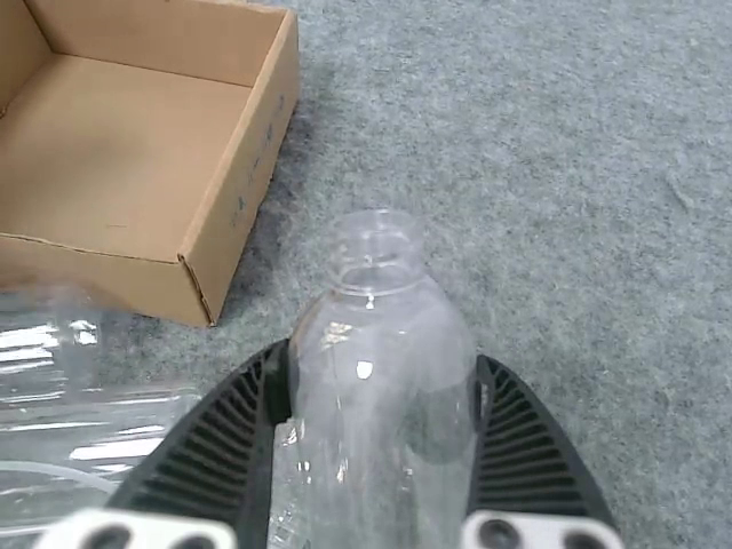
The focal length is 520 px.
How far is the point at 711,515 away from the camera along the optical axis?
19.2 cm

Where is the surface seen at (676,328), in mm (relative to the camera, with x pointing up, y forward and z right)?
(-25, 236, 142)

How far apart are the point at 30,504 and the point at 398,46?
0.317 meters

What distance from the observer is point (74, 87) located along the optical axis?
0.301m

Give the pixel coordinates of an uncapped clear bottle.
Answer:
(382, 399)

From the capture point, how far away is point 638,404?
0.217 m

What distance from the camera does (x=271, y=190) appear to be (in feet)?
0.897

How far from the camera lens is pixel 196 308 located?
0.217 metres

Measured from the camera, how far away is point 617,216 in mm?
270

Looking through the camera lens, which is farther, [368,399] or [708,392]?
[708,392]

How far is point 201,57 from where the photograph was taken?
301mm

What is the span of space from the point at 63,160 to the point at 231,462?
0.800ft

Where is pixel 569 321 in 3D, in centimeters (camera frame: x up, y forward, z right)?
(-2.2, 23.7, 9.4)

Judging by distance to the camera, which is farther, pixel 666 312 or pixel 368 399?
pixel 666 312

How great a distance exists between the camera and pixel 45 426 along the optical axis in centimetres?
20.9

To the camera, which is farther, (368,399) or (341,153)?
(341,153)

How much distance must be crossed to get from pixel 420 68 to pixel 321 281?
0.559ft

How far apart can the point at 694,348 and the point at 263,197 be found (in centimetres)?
21.5
